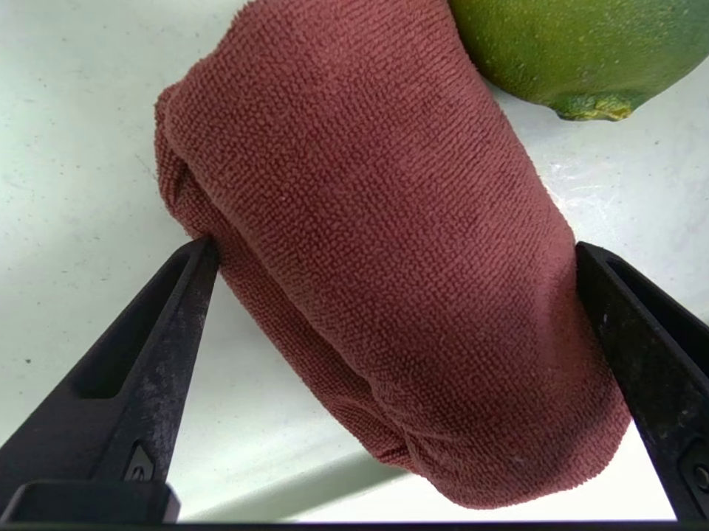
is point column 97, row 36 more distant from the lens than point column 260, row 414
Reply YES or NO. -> NO
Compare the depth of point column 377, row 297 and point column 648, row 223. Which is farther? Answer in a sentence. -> That would be point column 648, row 223.
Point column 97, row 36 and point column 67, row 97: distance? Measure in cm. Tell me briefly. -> About 2.0 centimetres apart.
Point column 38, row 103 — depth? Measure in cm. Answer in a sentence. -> I'd say 14.0 centimetres.
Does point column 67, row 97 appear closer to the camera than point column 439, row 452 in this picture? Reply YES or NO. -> NO
